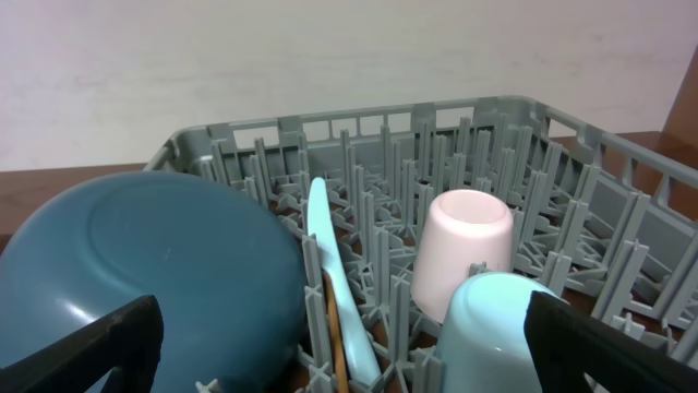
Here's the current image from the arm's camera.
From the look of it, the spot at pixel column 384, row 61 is 0.553 metres from the camera.
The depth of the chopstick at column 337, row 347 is 0.247 metres.
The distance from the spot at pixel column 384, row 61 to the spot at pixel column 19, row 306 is 0.511 metres.
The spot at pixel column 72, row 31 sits 0.517 metres from the camera.
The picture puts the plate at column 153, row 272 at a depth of 0.196 metres.
